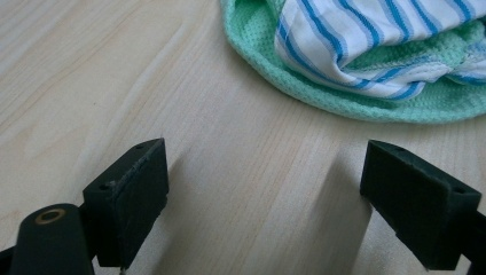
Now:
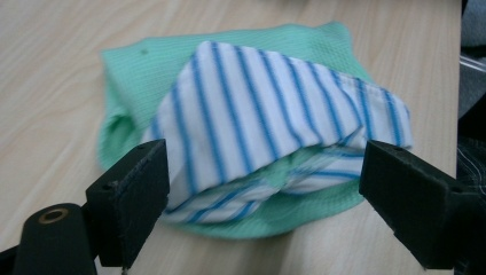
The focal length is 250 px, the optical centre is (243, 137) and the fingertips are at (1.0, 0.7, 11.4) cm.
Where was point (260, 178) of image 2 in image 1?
[428, 54]
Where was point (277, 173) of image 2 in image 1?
[452, 49]
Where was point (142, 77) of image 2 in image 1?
out of view
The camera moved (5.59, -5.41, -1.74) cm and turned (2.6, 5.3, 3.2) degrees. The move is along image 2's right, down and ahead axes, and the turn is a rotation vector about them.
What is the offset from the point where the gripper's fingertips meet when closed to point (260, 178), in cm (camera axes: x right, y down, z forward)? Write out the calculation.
In image 1: (428, 54)
Lens distortion: small
Corrected for the turn = (428, 54) rotated by (-2.6, -5.3, -3.2) degrees = (388, 62)
Disparity in x = 388 - 260 = 128 px
Pixels from centre = 388 - 243 = 145 px
Depth = (focal length * move right - pixels from centre * move ahead) / disparity = (250 * 5.59 - 145 * (-1.74)) / 128 = (1397.5 - (-252.3)) / 128 = 1649.8 / 128 = 12.9 cm
Right of the camera = (x - centre x) * depth / focal length = (260 - 243) * 12.9 / 250 = 0.9 cm
Down from the camera = (y - centre y) * depth / focal length = (178 - 137) * 12.9 / 250 = 2.1 cm
From the fingertips = (right, down, depth) - fingertips = (0.9, 2.1, 12.9) - (1.0, 0.7, 11.4) = (-0.1, 1.4, 1.5) cm
Between the fingers? maybe
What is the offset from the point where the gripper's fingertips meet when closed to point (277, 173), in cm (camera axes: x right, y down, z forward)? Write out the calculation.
In image 1: (452, 49)
Lens distortion: small
Corrected for the turn = (452, 49) rotated by (-2.6, -5.3, -3.2) degrees = (408, 57)
Disparity in x = 408 - 277 = 131 px
Pixels from centre = 408 - 243 = 165 px
Depth = (focal length * move right - pixels from centre * move ahead) / disparity = (250 * 5.59 - 165 * (-1.74)) / 131 = (1397.5 - (-287.1)) / 131 = 1684.6 / 131 = 12.9 cm
Right of the camera = (x - centre x) * depth / focal length = (277 - 243) * 12.9 / 250 = 1.8 cm
Down from the camera = (y - centre y) * depth / focal length = (173 - 137) * 12.9 / 250 = 1.9 cm
From the fingertips = (right, down, depth) - fingertips = (1.8, 1.9, 12.9) - (1.0, 0.7, 11.4) = (0.8, 1.2, 1.5) cm
Between the fingers? maybe
